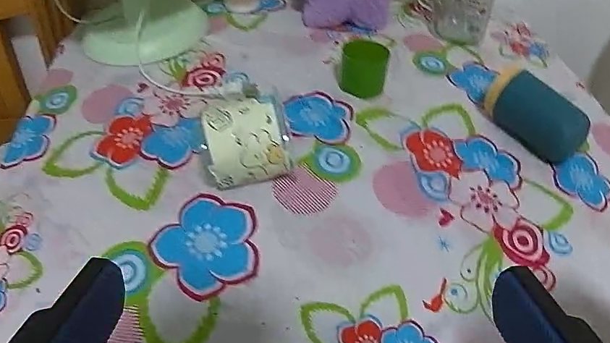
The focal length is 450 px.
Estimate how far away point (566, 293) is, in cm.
29.9
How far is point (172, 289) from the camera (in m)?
0.298
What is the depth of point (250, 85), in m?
0.485
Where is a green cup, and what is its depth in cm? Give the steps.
Position in the image: (363, 58)
Endpoints: (340, 64), (386, 73)
Size in pixels = sqrt((386 - 340)^2 + (73 - 64)^2) = 47 px
True size: about 5.0 cm
Distance from the camera = focal length * true size / size in pixels = 450 * 5.0 / 47 = 47.9 cm
